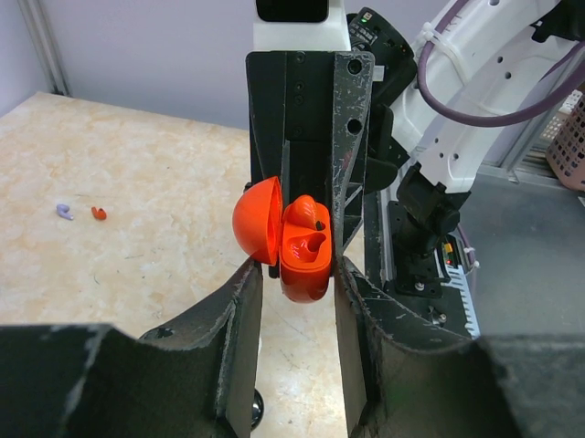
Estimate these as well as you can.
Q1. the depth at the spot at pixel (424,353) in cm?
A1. ~4.3 cm

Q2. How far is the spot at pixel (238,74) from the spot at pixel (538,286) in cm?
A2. ~67.1 cm

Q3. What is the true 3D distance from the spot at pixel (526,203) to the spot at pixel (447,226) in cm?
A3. ~34.9 cm

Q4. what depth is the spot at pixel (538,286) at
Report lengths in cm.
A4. ~56.4 cm

